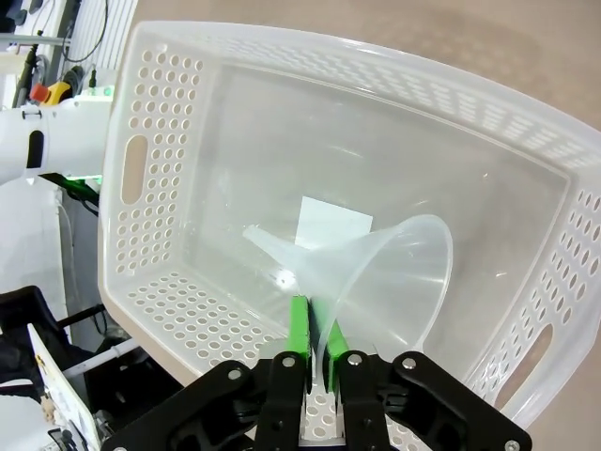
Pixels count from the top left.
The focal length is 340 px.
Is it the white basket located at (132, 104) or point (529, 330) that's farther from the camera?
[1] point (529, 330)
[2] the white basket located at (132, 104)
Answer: [2] the white basket located at (132, 104)
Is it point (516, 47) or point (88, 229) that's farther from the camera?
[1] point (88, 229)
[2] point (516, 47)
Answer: [1] point (88, 229)
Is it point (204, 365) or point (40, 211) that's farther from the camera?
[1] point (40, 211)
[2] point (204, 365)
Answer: [1] point (40, 211)
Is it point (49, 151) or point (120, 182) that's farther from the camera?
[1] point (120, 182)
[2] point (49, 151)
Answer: [2] point (49, 151)
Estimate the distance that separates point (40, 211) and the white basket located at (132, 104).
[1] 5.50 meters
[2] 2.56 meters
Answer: [2] 2.56 meters
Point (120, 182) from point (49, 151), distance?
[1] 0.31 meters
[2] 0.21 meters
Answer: [1] 0.31 meters
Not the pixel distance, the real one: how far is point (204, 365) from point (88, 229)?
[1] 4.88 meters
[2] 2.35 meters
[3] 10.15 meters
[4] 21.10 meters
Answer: [2] 2.35 meters
